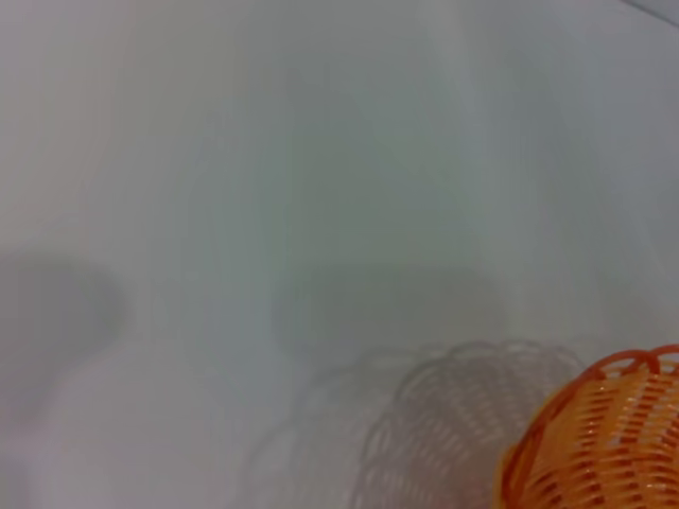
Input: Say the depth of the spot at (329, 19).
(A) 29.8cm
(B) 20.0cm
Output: (A) 29.8cm
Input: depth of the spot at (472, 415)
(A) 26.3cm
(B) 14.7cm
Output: (A) 26.3cm
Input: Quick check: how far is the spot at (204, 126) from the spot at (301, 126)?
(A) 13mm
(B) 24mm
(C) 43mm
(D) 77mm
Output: (C) 43mm
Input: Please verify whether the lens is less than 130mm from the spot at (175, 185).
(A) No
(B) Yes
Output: (A) No
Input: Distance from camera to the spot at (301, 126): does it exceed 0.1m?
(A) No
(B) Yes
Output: (B) Yes
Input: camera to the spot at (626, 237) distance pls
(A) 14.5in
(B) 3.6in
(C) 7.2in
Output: (A) 14.5in
